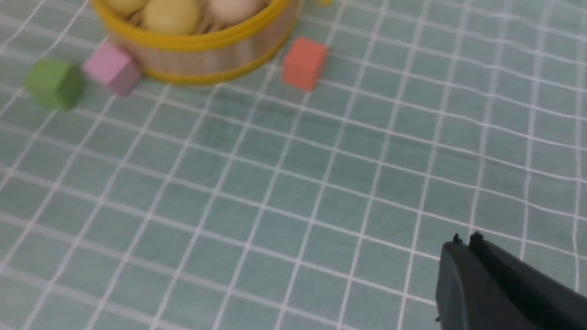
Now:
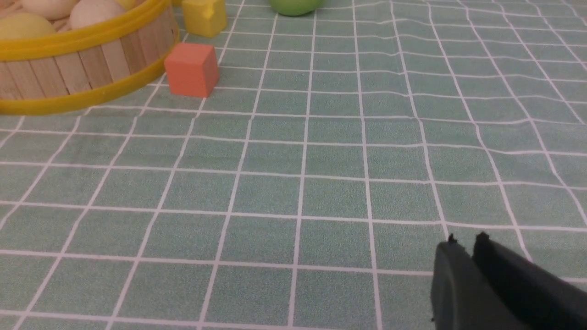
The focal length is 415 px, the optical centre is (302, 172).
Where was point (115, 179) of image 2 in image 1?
[234, 169]
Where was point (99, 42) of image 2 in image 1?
[231, 41]
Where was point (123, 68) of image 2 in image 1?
[246, 57]
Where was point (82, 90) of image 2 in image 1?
[214, 73]
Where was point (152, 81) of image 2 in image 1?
[268, 61]
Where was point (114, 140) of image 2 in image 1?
[235, 127]
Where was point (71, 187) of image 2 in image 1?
[204, 170]
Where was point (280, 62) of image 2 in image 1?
[381, 54]
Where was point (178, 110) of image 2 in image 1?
[286, 102]
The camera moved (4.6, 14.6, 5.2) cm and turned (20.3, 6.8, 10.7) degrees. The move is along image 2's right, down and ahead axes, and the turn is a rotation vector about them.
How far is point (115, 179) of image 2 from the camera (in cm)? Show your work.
In image 1: (234, 169)
Lens distortion: small
Without the rotation = (234, 169) rotated by (-20.3, -6.8, -10.7) degrees = (191, 343)
Parallax in y = 343 - 179 = 164 px
Pixels from centre = 343 - 172 = 171 px
Depth = (focal length * move down - pixels from centre * move ahead) / parallax = (415 * 14.6 - 171 * 5.2) / 164 = (6059 - 889.2) / 164 = 5169.8 / 164 = 31.5 cm
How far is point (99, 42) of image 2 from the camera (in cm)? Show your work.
In image 1: (231, 41)
Lens distortion: small
Without the rotation = (231, 41) rotated by (-20.3, -6.8, -10.7) degrees = (173, 210)
Parallax in y = 210 - 42 = 168 px
Pixels from centre = 210 - 172 = 38 px
Depth = (focal length * move down - pixels from centre * move ahead) / parallax = (415 * 14.6 - 38 * 5.2) / 168 = (6059 - 197.6) / 168 = 5861.4 / 168 = 34.9 cm
